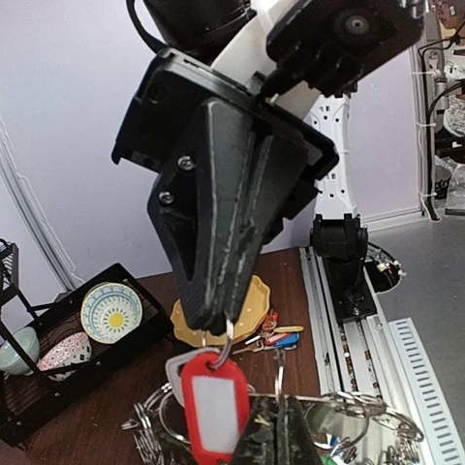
Should you shift left or right to be lined up with the red-tagged key @ [216, 394]?
Answer:
left
